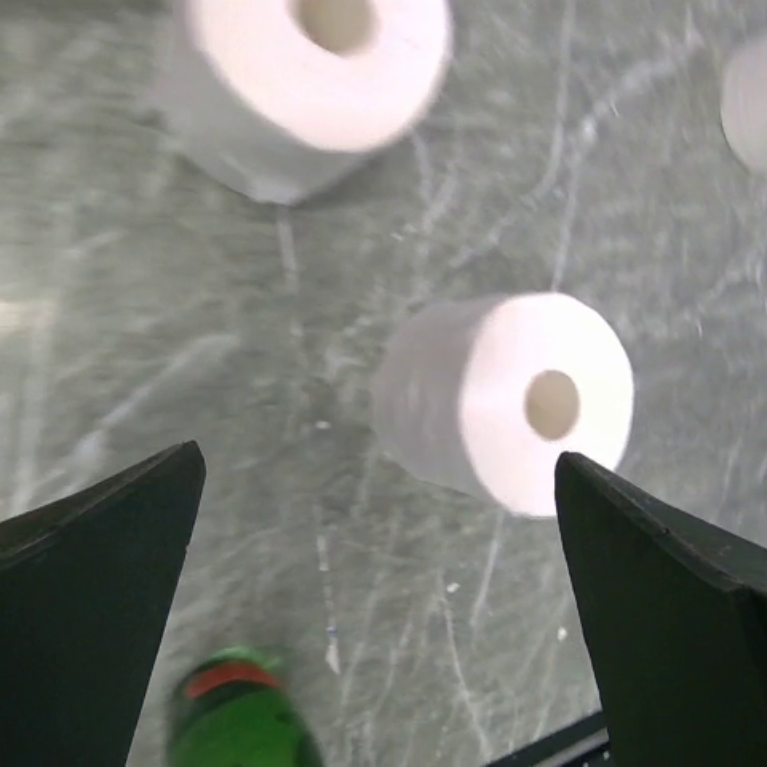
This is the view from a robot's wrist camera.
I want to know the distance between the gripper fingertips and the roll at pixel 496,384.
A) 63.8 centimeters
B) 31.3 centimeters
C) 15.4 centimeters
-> C
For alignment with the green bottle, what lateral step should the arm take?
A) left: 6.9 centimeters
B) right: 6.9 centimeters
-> A
